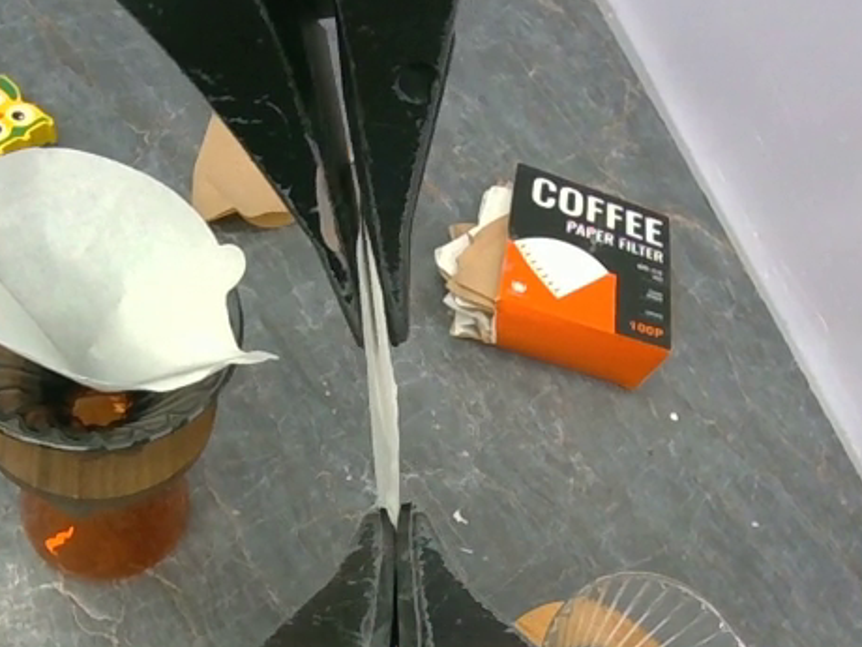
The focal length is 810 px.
The orange filter box is approximately 129 mm in width.
